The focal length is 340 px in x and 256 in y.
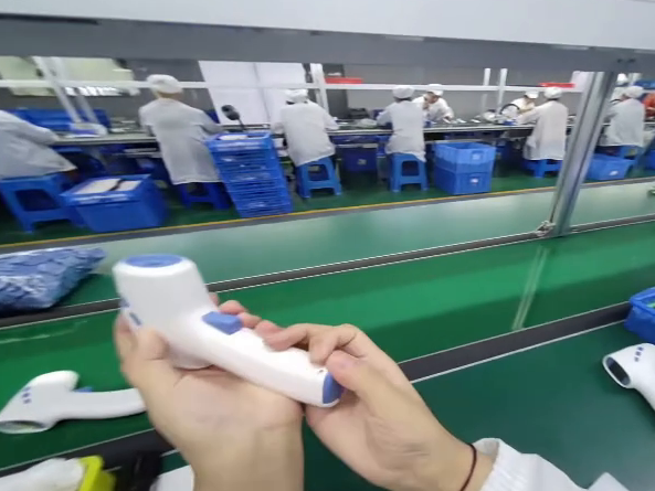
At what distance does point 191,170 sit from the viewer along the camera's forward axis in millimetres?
4072

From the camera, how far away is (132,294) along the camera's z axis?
0.226m

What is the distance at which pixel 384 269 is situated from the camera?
64.9 centimetres

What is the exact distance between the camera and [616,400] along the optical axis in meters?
0.325

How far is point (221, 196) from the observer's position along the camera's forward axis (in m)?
3.775

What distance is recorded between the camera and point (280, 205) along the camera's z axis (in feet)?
11.884

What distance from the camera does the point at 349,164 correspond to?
5.035 meters

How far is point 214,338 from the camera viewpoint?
0.219 m

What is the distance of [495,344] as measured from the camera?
1.449ft
